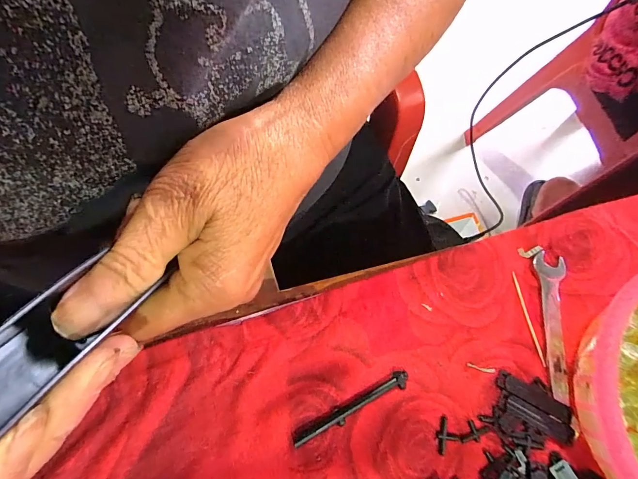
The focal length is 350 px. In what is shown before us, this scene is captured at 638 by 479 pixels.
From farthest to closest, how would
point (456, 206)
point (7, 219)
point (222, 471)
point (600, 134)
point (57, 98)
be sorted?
1. point (456, 206)
2. point (600, 134)
3. point (222, 471)
4. point (7, 219)
5. point (57, 98)

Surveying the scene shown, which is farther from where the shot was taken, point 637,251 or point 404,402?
point 637,251

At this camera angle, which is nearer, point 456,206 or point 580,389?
point 580,389

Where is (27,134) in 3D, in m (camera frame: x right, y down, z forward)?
(-0.103, -0.037, 0.122)

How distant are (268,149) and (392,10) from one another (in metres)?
0.11

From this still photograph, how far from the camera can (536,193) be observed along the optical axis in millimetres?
739

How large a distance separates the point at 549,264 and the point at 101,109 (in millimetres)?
280

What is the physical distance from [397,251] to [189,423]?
0.23m

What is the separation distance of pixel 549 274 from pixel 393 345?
0.12 metres

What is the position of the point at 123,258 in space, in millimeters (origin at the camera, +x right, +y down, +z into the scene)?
(-74, 7, 130)

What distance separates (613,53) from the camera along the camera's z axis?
469 mm

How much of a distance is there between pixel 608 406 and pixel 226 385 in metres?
0.21

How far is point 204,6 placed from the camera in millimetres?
115

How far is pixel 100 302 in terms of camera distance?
12.6 centimetres

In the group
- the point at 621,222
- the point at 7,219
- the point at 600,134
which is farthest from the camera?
the point at 600,134

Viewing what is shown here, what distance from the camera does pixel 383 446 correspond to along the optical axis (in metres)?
0.21

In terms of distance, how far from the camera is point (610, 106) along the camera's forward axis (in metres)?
0.51

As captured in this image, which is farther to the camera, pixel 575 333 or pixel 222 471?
pixel 575 333

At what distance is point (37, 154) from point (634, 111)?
2.165 ft

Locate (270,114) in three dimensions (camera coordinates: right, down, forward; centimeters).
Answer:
(-2.1, -5.5, 15.3)

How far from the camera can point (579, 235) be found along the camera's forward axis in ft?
0.83

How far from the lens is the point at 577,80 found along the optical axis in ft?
1.83

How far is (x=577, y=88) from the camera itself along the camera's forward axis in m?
0.56
